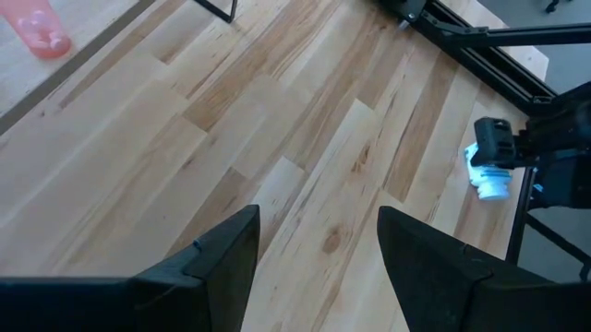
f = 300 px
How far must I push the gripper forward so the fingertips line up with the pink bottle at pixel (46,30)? 11.0 cm
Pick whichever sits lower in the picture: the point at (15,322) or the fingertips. the point at (15,322)
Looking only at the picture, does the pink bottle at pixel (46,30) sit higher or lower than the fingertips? higher
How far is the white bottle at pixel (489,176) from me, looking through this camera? 42.8 cm
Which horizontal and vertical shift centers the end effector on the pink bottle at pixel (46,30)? left by 17.0 cm / up by 7.4 cm
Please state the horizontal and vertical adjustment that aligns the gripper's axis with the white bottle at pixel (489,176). right by 26.7 cm / down by 10.2 cm
